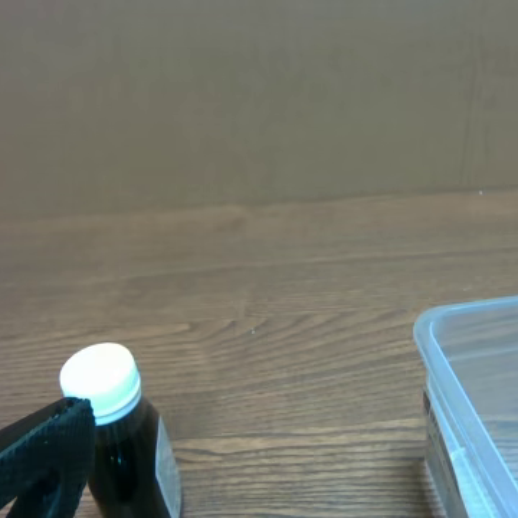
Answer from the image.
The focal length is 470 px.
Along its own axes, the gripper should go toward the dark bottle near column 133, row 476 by 3.1 inches to the left and 4.0 inches down.
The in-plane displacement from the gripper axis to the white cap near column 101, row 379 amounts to 3.4 inches to the left and 2.2 inches down.
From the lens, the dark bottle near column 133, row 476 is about 8.0 inches away.
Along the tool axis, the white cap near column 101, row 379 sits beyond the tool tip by 3.1 inches.
